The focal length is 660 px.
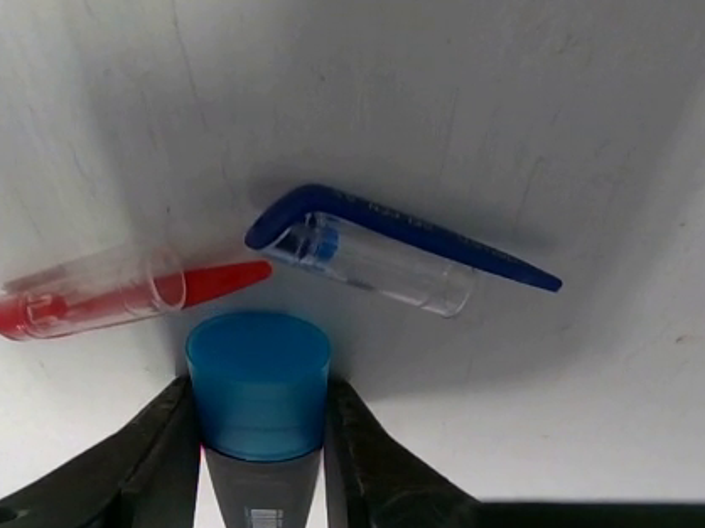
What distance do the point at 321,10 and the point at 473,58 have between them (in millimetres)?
19

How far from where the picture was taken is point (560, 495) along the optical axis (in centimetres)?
20.1

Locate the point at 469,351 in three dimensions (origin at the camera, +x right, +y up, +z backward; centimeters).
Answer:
(2.3, -1.8, -13.5)

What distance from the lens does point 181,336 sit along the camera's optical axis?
0.129m

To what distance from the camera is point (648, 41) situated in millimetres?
83

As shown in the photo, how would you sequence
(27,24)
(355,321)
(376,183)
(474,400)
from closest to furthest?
(27,24) → (376,183) → (355,321) → (474,400)

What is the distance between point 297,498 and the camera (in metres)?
0.148

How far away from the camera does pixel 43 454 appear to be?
0.173 meters

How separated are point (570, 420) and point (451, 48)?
0.358ft

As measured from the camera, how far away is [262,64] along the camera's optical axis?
8.2 centimetres

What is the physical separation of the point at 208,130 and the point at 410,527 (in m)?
0.057

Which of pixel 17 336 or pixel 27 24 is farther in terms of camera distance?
pixel 17 336

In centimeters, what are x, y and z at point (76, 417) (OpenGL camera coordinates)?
(-6.8, -3.8, -15.5)

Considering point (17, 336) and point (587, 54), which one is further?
point (17, 336)

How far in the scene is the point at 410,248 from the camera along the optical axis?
0.350 feet

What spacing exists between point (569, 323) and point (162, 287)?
0.075 meters

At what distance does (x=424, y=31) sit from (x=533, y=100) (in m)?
0.018

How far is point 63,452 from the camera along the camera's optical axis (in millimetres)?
172

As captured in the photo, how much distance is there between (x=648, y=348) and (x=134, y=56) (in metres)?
0.110

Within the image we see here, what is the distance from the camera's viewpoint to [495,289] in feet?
0.391

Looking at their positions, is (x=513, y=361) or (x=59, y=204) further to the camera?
(x=513, y=361)

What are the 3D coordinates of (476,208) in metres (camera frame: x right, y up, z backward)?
(0.018, 0.008, -0.103)

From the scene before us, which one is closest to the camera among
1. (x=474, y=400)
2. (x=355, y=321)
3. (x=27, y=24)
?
(x=27, y=24)
